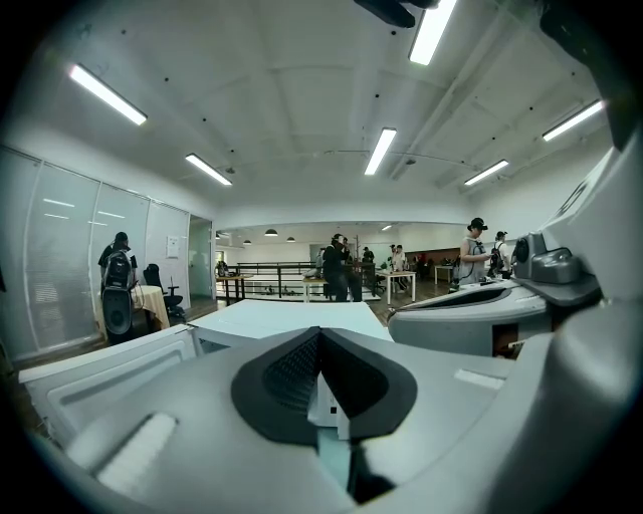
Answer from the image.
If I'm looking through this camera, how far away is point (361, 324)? 0.30 meters
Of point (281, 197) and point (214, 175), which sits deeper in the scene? Point (281, 197)
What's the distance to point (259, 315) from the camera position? 0.35 meters
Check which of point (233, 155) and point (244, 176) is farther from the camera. Point (244, 176)
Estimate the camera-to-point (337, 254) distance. 2.68 meters
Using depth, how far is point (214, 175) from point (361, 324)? 3.38 meters
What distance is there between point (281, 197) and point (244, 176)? 1.32 meters
